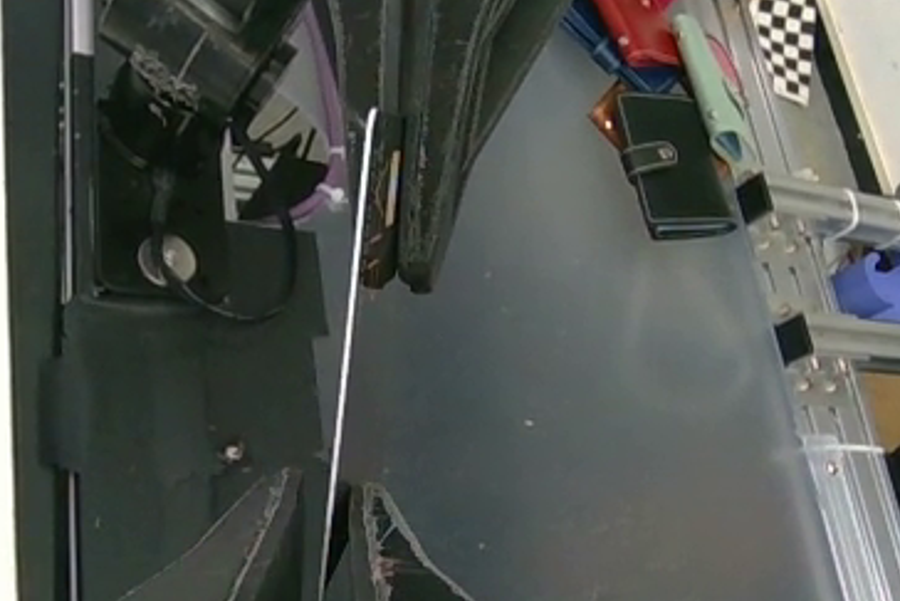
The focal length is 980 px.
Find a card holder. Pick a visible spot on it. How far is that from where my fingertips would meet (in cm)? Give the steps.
Where the fingertips would meet: pixel (323, 501), depth: about 14.9 cm
Card holder: pixel (666, 154), depth: about 67.8 cm
Forward = object depth - fingertip depth = 67.8 - 14.9 = 52.9 cm
Right of the fingertips: about 22.2 cm
Down from the fingertips: about -18.1 cm
Distance = sqrt(forward^2 + right^2 + down^2) = sqrt(52.9^2 + 22.2^2 + (-18.1)^2) = 60.2 cm
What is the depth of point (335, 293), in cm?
55.4
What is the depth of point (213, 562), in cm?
10.6
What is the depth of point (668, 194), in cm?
67.5
